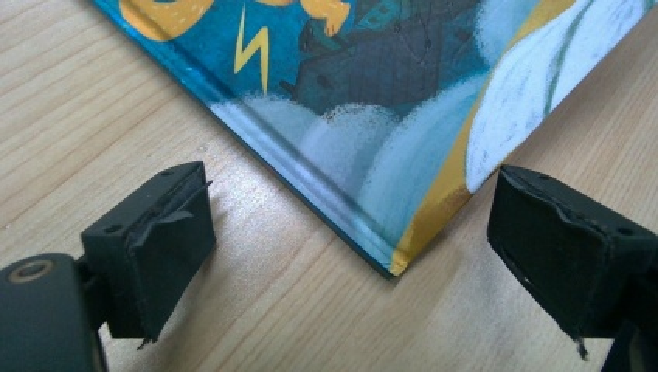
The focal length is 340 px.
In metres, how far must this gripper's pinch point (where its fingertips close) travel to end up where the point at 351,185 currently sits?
0.013

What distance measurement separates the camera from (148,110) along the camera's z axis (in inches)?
4.38

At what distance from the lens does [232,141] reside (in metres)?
0.103

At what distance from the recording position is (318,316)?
95 mm

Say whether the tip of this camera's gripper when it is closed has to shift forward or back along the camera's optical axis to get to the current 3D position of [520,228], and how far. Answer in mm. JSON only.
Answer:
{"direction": "back", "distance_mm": 29}

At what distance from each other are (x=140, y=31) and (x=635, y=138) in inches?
7.53

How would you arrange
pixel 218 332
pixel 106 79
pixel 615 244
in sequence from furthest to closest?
pixel 106 79 → pixel 218 332 → pixel 615 244

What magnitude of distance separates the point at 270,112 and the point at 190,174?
33 millimetres

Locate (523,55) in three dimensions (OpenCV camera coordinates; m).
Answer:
(0.058, -0.039, 0.100)

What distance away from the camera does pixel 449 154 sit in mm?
96

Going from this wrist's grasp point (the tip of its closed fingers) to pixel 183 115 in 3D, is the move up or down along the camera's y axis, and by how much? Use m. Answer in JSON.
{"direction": "up", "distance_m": 0.026}

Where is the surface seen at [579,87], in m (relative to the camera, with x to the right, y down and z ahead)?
(0.104, -0.041, 0.139)

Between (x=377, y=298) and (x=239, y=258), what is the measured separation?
0.138ft

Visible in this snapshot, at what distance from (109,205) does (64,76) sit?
0.051 meters

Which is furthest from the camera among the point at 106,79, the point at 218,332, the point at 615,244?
the point at 106,79

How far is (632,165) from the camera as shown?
12.8cm

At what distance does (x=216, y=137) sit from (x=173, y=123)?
1.8 centimetres

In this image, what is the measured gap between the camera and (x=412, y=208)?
9.6cm

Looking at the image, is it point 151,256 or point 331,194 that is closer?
point 151,256

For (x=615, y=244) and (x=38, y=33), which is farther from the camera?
(x=38, y=33)

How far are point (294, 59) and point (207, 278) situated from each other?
0.233 feet

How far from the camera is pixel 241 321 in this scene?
0.092 meters

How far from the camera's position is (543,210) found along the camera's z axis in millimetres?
75

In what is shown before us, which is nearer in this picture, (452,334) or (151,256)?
(151,256)

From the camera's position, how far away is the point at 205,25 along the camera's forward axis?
10.9 cm

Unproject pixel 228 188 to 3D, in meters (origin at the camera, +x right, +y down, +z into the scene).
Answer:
(-0.031, 0.001, 0.105)

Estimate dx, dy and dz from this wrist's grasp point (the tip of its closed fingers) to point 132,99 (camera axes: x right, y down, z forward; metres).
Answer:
(-0.075, -0.031, 0.000)
